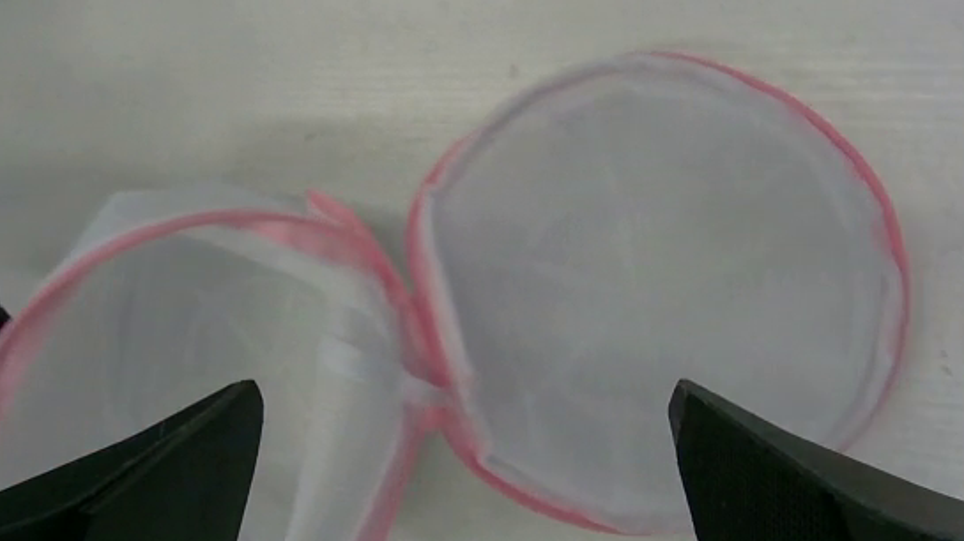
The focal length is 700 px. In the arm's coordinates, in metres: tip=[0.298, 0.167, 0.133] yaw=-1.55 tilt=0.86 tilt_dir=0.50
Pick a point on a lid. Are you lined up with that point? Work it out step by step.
Lid: pixel (665, 281)
Spot straight below the gripper: (618, 298)
Offset right in the image: about 0.017 m
Offset up in the image: about 0.007 m
Image right, in the arm's axes = (cos(yaw), sin(yaw)) = (cos(-1.55), sin(-1.55)) = (0.021, -1.000)
Image up, in the arm's axes = (-sin(yaw), cos(yaw)) = (1.000, 0.021)
Move = offset right * image right + offset up * image up = 0.017 * (0.021, -1.000) + 0.007 * (1.000, 0.021) = (0.007, -0.017) m
Goal = tip + move = (0.298, 0.167) + (0.007, -0.017) = (0.305, 0.150) m
Length of the move = sqrt(0.007^2 + (-0.017)^2) = 0.018 m
Lined up (within 0.02 m)? 0.018 < 0.02, so yes
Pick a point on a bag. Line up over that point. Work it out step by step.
Bag: pixel (190, 368)
Spot straight below the gripper: (618, 298)
Offset right in the image: about -0.217 m
Offset up in the image: about -0.051 m
Image right, in the arm's axes = (cos(yaw), sin(yaw)) = (cos(-1.55), sin(-1.55)) = (0.021, -1.000)
Image up, in the arm's axes = (-sin(yaw), cos(yaw)) = (1.000, 0.021)
Move = offset right * image right + offset up * image up = -0.217 * (0.021, -1.000) + (-0.051) * (1.000, 0.021) = (-0.056, 0.216) m
Goal = tip + move = (0.298, 0.167) + (-0.056, 0.216) = (0.242, 0.383) m
Length of the move = sqrt((-0.056)^2 + 0.216^2) = 0.223 m
Lined up already (within 0.02 m)? 0.223 >= 0.02, so no
